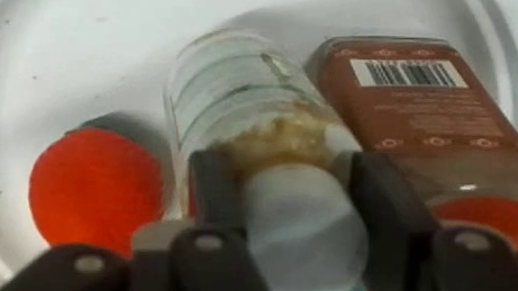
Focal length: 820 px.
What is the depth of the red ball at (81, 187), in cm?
25.7
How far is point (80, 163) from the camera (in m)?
0.254
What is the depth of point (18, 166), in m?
0.289
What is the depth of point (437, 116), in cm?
21.3
